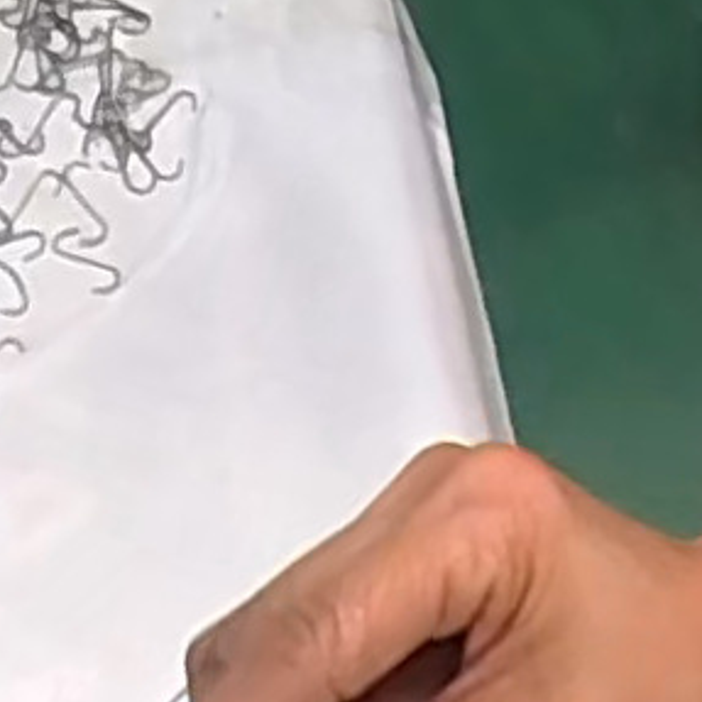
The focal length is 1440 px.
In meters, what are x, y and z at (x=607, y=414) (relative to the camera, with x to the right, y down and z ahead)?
(0.250, 0.062, 1.398)

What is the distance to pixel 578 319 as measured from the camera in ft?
4.620

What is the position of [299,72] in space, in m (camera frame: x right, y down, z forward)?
(-0.022, -0.117, 0.600)

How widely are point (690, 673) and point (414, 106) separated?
1.235 ft

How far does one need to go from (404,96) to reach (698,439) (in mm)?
876

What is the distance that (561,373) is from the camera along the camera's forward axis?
1401 millimetres

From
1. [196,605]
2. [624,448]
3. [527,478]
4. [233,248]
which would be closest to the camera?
[527,478]

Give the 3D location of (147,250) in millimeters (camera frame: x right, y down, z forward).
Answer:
(-78, -39, 569)

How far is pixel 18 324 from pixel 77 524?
0.083m

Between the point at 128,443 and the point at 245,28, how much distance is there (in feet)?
0.611

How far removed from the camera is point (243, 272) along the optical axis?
56.4 centimetres

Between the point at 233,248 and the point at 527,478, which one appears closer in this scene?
the point at 527,478

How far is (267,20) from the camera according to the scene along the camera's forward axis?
615 mm

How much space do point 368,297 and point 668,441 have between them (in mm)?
896

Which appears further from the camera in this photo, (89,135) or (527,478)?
(89,135)

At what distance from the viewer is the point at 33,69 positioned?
1.991ft

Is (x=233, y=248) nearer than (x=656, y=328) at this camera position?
Yes

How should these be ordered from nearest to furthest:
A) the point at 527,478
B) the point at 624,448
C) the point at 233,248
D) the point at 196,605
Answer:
the point at 527,478 < the point at 196,605 < the point at 233,248 < the point at 624,448

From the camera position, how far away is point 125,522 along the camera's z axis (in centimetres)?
53.0

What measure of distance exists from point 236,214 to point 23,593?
0.158m

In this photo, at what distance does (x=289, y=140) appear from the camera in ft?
1.921

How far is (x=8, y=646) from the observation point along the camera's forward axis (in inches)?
20.11

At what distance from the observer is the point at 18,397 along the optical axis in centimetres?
55.1
